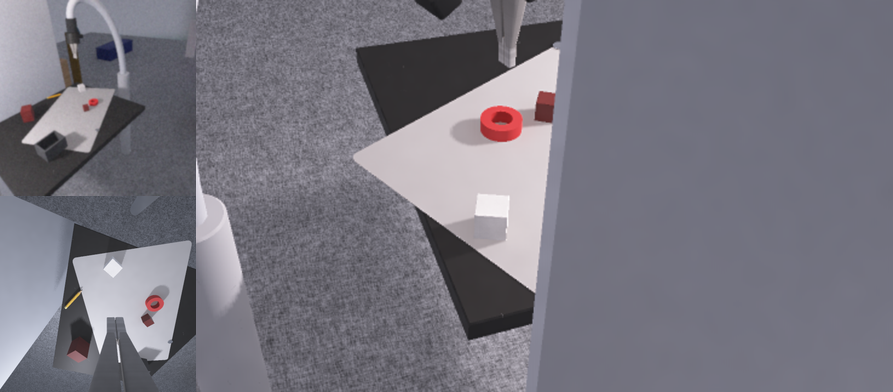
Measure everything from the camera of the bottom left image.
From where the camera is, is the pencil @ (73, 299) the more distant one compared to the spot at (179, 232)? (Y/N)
N
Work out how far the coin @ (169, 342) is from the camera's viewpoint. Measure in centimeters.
The camera is 45 cm from the coin @ (169, 342).
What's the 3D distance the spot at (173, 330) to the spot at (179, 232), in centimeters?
The distance is about 98 cm.
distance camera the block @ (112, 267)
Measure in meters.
Depth: 0.29 m.
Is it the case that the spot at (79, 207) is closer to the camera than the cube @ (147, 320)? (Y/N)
N
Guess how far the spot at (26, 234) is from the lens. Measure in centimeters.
The camera is 40 cm from the spot at (26, 234).
